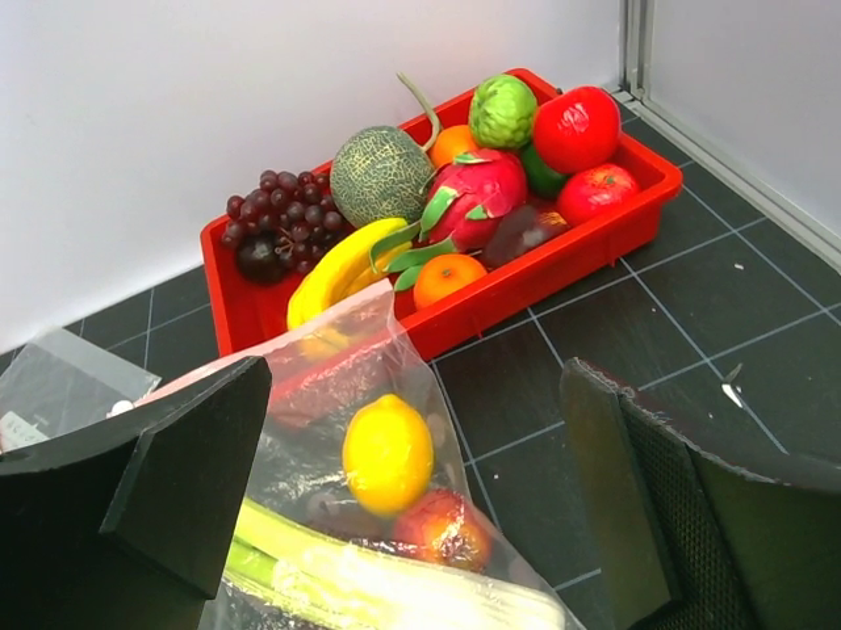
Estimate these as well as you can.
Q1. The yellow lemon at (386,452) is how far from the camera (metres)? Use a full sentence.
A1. The yellow lemon at (386,452) lies at roughly 0.348 m from the camera.

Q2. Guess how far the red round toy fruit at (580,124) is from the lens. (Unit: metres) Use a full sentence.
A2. The distance between the lens and the red round toy fruit at (580,124) is 0.455 m.

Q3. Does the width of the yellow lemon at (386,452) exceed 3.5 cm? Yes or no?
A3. Yes

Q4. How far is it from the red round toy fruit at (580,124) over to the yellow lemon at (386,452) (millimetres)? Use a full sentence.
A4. The red round toy fruit at (580,124) and the yellow lemon at (386,452) sit about 327 mm from each other.

